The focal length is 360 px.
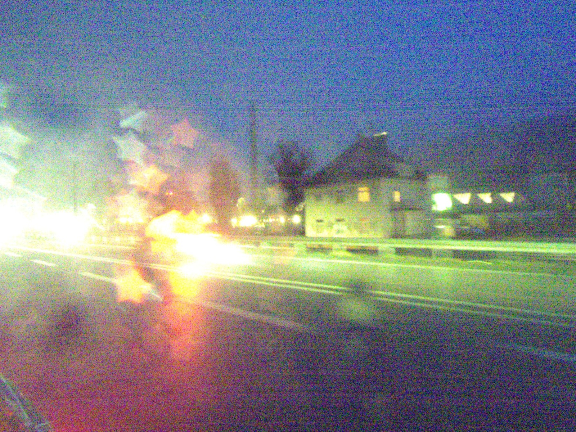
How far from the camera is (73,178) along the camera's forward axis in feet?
165

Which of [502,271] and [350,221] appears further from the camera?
[350,221]

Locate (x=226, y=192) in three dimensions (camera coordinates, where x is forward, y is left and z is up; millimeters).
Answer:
(70329, 11797, 4517)

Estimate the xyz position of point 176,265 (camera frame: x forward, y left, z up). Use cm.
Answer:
(1307, 400, -172)

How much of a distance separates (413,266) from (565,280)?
4.01 m

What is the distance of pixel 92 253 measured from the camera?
63.1ft

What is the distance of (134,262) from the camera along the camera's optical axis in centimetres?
1400

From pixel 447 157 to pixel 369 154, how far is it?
33548 mm

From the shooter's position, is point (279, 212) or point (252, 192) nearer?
point (252, 192)

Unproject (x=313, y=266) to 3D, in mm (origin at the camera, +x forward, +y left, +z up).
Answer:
(11682, -832, -1589)

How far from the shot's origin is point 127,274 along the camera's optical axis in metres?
10.8

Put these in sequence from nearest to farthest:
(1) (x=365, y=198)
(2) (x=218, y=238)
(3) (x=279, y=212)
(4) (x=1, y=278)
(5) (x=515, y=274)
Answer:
(5) (x=515, y=274), (4) (x=1, y=278), (2) (x=218, y=238), (1) (x=365, y=198), (3) (x=279, y=212)

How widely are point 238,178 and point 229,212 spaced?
698cm

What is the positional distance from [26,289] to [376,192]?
119 feet

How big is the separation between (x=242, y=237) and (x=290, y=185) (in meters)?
52.7

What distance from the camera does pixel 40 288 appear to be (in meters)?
8.57

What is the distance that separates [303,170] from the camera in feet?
232

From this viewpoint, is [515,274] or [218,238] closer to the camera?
[515,274]

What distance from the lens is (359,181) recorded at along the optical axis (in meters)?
41.5

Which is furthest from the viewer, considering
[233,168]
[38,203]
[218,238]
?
[38,203]

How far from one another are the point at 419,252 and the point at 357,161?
34.0 metres

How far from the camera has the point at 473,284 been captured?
11252mm

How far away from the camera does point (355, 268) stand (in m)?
11.0
